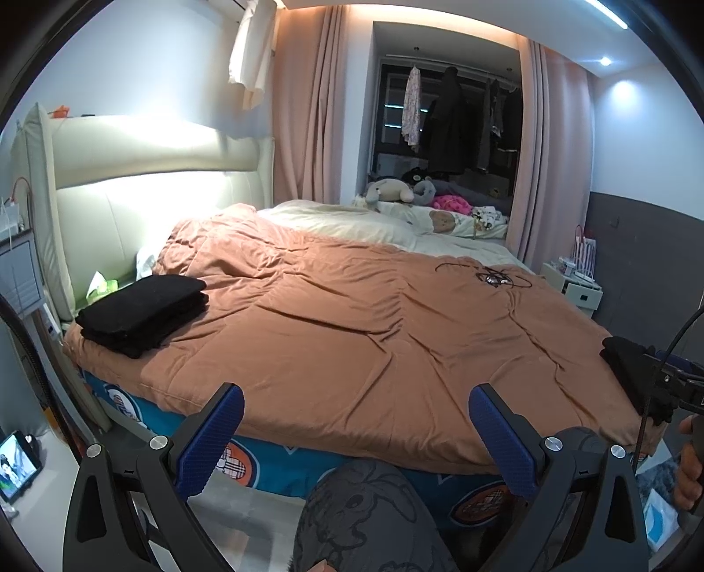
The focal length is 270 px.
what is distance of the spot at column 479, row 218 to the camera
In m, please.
Roughly 1.728 m from the viewpoint.
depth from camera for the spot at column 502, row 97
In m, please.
The camera is 1.475 m from the spot at column 502, row 97.
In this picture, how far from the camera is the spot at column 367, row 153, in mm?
About 2041 mm from the camera.
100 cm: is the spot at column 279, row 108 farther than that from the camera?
Yes.
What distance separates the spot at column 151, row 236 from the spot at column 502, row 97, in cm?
About 254.7 cm.
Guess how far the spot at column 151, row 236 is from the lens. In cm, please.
Roughly 79.8 cm.
